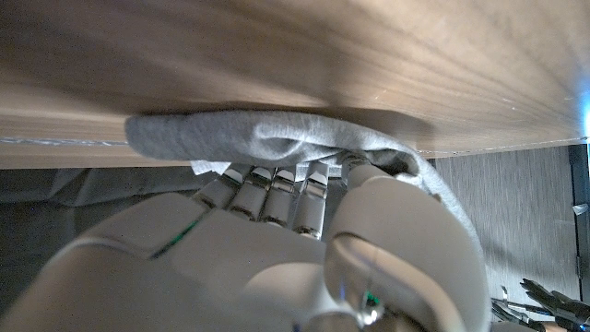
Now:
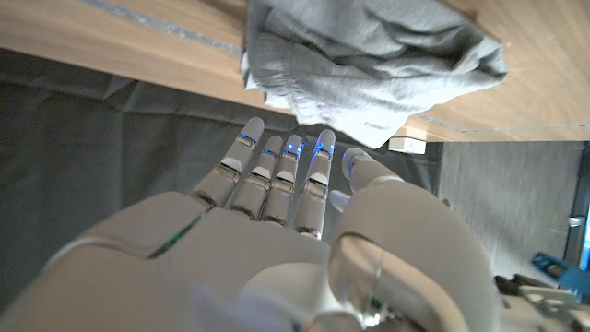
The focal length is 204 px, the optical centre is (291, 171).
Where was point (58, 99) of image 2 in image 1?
out of view
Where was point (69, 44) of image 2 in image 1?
out of view
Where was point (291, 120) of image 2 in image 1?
hidden
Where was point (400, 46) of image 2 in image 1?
hidden
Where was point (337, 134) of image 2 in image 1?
hidden
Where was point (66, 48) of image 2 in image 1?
out of view
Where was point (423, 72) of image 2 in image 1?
hidden
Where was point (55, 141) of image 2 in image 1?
out of view
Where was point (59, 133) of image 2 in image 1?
out of view
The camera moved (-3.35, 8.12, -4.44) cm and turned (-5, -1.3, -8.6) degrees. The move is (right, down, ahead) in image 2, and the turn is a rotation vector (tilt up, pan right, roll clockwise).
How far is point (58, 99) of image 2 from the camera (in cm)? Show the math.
Match in image 1: out of view, so can't triangulate
Estimated depth ≈ 36.4 cm
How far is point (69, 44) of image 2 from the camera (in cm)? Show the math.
Match in image 1: out of view, so can't triangulate
Estimated depth ≈ 26.3 cm
